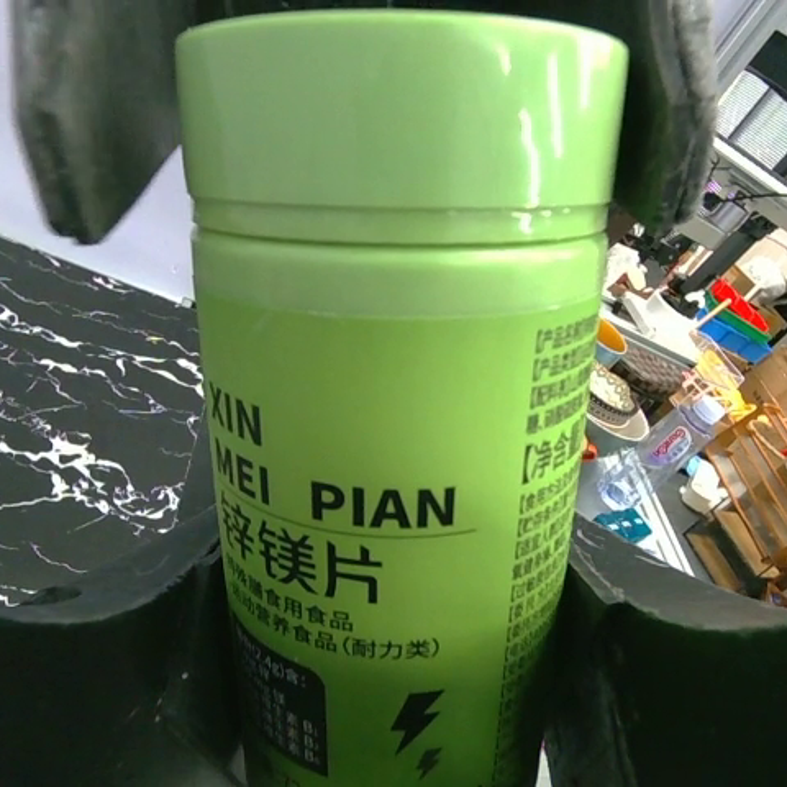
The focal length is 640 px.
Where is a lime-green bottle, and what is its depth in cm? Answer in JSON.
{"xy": [397, 171], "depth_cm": 6.3}
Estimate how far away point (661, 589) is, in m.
0.085
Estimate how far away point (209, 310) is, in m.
0.077
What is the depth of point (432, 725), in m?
0.087
